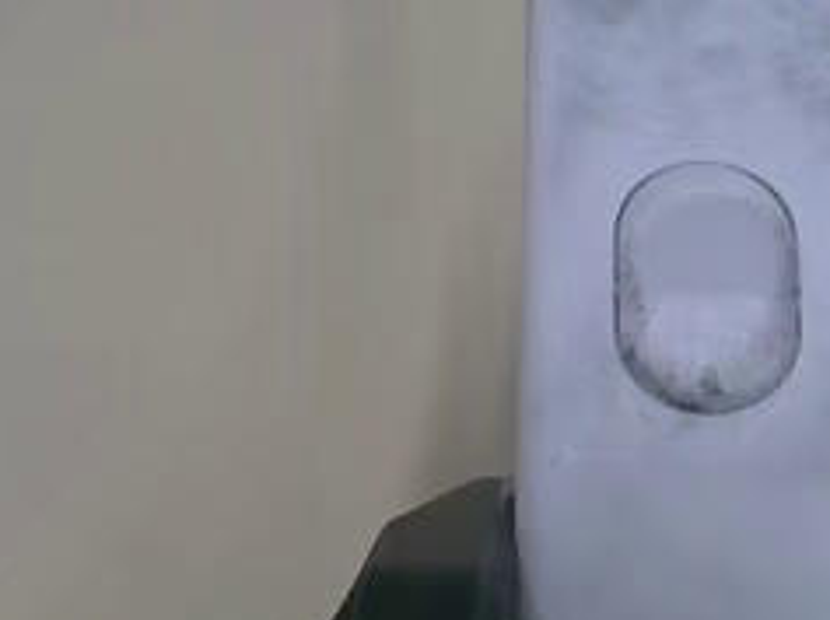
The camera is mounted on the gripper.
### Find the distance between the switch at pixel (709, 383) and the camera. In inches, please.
Approx. 3.2 in.

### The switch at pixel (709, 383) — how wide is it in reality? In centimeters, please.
Approx. 1.1 cm.

